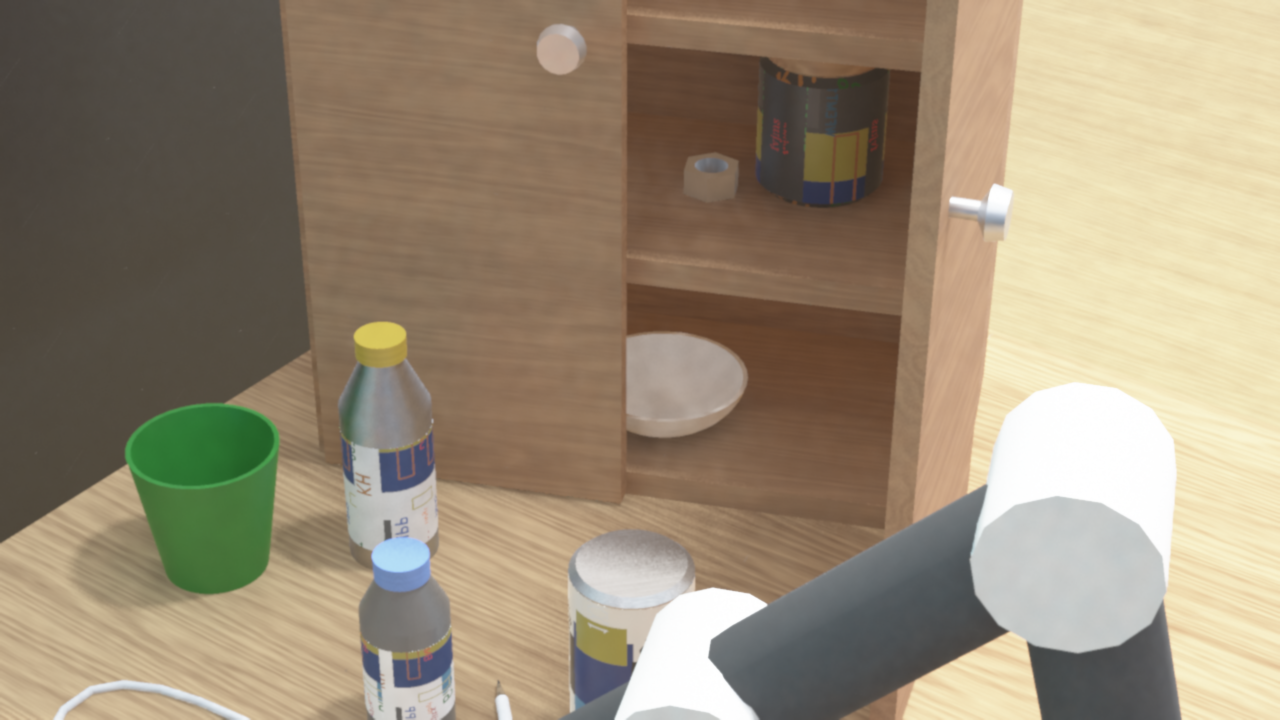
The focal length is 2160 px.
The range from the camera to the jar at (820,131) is 1.3 m.
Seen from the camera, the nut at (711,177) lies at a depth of 1.3 m.
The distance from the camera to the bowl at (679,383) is 1.4 m.
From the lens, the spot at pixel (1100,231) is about 3.5 m away.
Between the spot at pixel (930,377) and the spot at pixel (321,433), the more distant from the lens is the spot at pixel (321,433).
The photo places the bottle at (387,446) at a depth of 1.3 m.
